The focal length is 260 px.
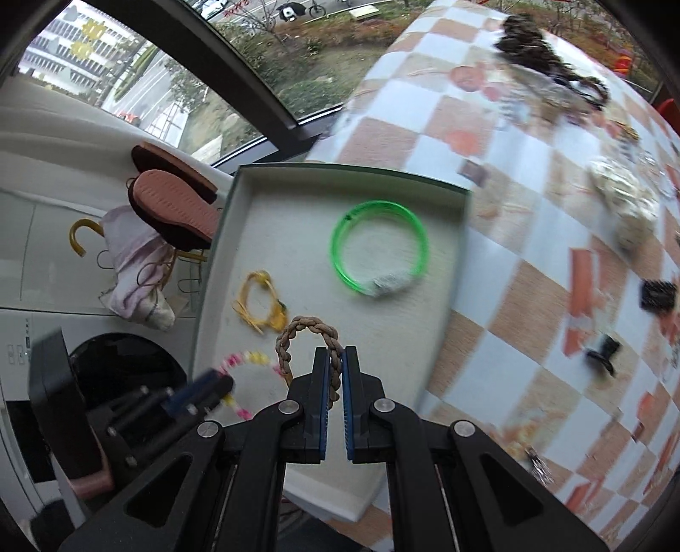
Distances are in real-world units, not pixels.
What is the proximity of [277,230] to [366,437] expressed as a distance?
0.213 m

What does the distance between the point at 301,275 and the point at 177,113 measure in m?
3.125

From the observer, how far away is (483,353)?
0.179 meters

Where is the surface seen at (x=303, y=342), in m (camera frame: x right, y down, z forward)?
(-0.026, 0.046, 0.224)

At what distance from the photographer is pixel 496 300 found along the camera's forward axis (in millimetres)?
179

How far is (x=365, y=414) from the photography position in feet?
0.245

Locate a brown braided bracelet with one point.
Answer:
[306, 329]

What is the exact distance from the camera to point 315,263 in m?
0.227

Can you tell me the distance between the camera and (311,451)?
0.062 meters

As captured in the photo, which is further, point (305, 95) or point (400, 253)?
point (305, 95)

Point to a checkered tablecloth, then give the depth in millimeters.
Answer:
[530,254], 170 millimeters

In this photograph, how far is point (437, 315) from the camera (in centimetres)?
19.2

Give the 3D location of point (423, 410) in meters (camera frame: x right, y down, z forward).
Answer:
(0.075, 0.100, 0.191)

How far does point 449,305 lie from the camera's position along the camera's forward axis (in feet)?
0.628

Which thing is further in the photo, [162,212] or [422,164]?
[162,212]

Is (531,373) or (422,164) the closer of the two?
(531,373)

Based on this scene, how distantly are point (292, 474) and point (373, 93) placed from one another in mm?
416

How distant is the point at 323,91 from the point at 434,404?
1.671 m

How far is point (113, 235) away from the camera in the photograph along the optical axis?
0.403m
